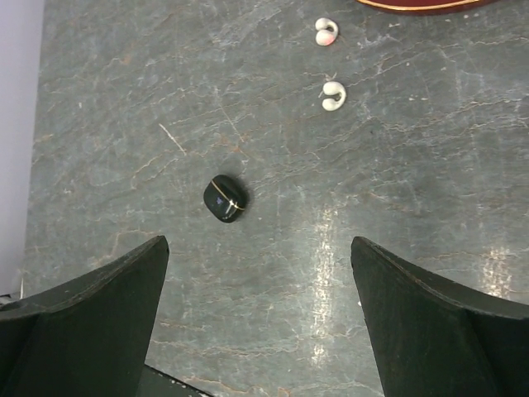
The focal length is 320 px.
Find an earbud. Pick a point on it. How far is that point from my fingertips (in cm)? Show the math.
Where the fingertips would meet: at (258, 244), depth ≈ 14.9 cm
Earbud: at (331, 87), depth ≈ 31.4 cm
Ahead = object depth - fingertip depth = 31.4 - 14.9 = 16.5 cm
Right of the fingertips ≈ 6.9 cm
Down from the fingertips ≈ -13.0 cm
Straight-line distance = sqrt(ahead^2 + right^2 + down^2) = sqrt(16.5^2 + 6.9^2 + (-13.0)^2) = 22.1 cm
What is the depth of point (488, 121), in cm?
26.0
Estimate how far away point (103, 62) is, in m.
0.52
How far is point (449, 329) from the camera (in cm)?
7.2
